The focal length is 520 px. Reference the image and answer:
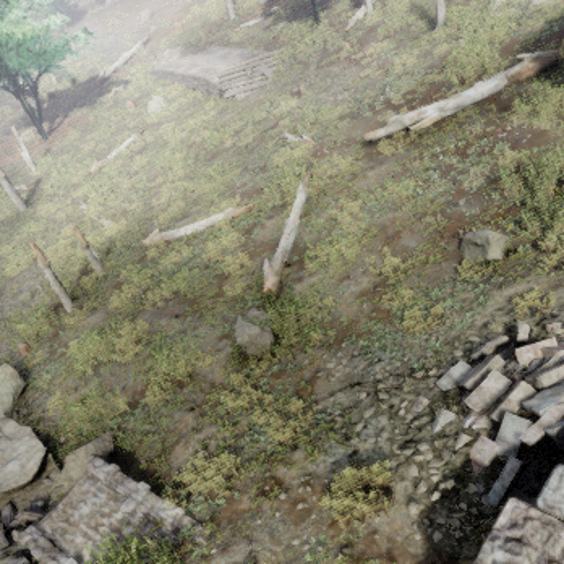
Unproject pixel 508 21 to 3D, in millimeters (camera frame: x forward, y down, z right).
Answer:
(18540, -8426, 7473)

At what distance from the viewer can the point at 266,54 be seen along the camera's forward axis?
99.9 feet

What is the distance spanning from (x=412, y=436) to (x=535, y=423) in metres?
1.85

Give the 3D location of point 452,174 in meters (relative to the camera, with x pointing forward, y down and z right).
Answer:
(13.73, -2.64, 4.35)

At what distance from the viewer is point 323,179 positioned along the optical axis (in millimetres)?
16086

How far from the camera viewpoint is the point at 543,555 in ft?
16.2

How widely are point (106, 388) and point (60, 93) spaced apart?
41124 millimetres

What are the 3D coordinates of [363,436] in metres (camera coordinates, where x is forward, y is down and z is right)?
(8.39, 2.61, 1.37)

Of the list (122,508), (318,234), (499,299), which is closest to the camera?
(122,508)

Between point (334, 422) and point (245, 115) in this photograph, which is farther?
point (245, 115)

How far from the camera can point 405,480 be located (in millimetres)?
7200

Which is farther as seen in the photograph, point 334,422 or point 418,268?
point 418,268

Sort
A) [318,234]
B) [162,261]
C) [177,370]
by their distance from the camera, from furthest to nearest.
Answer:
1. [162,261]
2. [318,234]
3. [177,370]

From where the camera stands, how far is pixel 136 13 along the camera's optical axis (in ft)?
191

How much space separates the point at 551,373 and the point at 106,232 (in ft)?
56.4

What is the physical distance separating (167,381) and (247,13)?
3444cm

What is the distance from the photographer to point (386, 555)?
21.4 ft

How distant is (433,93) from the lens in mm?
16747

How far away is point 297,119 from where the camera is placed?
22015mm

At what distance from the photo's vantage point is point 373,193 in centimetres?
1456

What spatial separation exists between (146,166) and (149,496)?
19.4m

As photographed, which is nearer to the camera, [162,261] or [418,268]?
[418,268]

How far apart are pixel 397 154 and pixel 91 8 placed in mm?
70524
